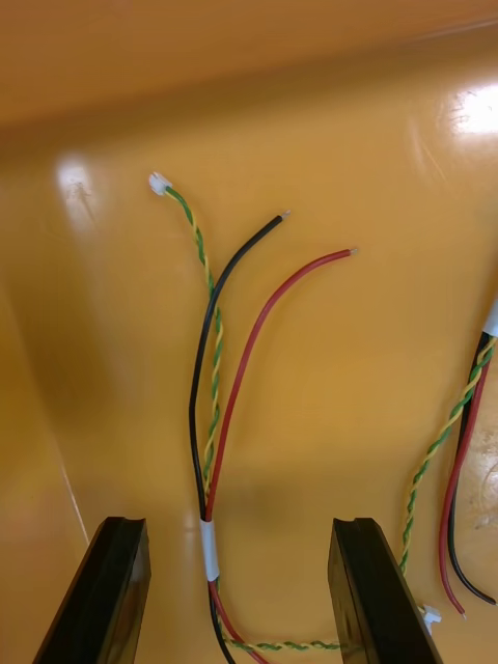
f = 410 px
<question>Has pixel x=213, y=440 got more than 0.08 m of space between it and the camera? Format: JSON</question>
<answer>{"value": true}</answer>
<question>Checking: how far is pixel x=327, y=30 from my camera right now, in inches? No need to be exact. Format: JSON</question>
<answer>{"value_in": 4}</answer>
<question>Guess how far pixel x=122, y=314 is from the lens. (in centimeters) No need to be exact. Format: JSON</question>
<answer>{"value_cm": 12}</answer>
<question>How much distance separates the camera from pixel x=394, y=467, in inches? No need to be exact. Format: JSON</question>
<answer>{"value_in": 5}</answer>
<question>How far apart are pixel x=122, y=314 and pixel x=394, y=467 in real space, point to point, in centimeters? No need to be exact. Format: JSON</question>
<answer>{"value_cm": 10}</answer>
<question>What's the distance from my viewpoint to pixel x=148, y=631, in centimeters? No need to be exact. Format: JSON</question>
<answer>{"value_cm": 15}</answer>
